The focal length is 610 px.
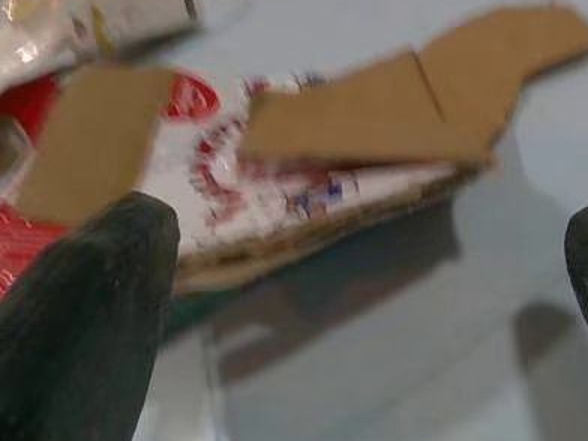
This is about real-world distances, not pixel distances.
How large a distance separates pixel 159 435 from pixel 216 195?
61mm

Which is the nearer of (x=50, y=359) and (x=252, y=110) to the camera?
(x=50, y=359)

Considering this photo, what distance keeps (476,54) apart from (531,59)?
0.019 metres

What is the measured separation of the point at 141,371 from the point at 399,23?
193 mm

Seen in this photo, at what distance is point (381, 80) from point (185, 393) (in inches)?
4.45

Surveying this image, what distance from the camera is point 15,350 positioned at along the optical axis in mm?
64

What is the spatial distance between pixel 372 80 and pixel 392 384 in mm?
105

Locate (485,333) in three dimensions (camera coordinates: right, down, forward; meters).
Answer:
(0.042, 0.025, 0.134)

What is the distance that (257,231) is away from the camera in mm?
140

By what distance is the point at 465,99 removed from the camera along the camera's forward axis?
178 millimetres

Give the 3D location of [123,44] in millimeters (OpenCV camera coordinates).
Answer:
(-90, -94, 326)

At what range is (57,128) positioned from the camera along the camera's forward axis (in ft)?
0.641

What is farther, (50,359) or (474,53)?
(474,53)

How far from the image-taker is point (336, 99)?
193 millimetres

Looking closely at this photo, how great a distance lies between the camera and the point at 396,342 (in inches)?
5.66

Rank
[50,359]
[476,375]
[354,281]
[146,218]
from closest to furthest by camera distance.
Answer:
[50,359], [146,218], [476,375], [354,281]

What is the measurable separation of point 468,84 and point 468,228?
5.3 centimetres

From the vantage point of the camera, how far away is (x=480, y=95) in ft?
0.583

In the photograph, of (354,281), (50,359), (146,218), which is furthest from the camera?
(354,281)

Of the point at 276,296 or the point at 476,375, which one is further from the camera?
the point at 276,296

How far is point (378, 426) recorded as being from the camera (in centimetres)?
13.2

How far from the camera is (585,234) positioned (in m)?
0.095

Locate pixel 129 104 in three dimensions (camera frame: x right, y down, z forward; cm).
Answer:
(-5.5, -3.9, 20.7)
